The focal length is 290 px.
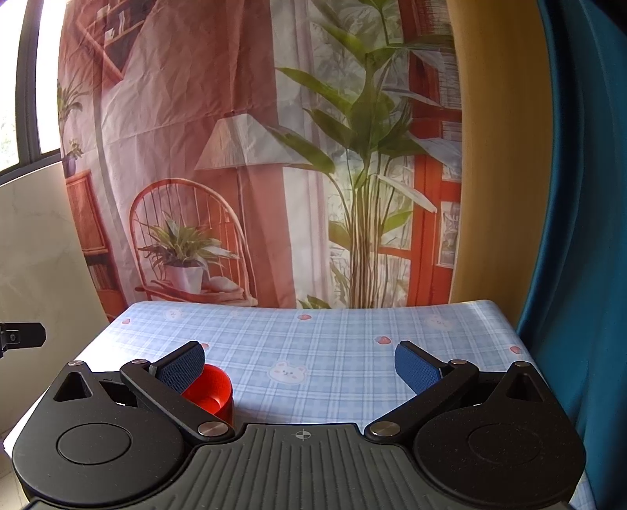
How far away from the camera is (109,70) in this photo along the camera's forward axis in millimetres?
579

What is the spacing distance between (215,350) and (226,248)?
0.976 feet

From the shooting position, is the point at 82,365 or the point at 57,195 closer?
the point at 82,365

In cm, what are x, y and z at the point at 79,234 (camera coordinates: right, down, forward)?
(-85.9, -15.7, 89.0)

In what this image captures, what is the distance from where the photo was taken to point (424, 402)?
67 millimetres

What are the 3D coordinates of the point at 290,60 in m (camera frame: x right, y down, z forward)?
(-0.025, -0.456, 0.506)

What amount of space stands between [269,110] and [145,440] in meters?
0.652

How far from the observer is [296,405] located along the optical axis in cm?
42.5

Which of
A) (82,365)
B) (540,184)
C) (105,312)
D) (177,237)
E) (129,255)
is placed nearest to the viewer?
(82,365)

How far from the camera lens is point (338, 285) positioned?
730 millimetres

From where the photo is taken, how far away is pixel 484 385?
77mm

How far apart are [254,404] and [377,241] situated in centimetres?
43.2

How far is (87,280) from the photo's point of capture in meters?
1.024

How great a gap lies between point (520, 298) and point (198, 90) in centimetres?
98.7

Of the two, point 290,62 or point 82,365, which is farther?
point 290,62

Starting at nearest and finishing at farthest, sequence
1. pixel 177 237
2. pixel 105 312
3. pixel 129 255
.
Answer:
pixel 177 237
pixel 129 255
pixel 105 312

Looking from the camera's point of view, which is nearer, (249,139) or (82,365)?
(82,365)

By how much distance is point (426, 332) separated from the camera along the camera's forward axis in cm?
54.6

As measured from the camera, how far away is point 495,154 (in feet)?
1.676

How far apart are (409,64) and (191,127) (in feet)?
1.706

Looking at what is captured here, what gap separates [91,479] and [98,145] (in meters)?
1.007

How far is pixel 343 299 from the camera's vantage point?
74.6cm

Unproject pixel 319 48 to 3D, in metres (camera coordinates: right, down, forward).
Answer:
(0.038, -0.471, 0.481)
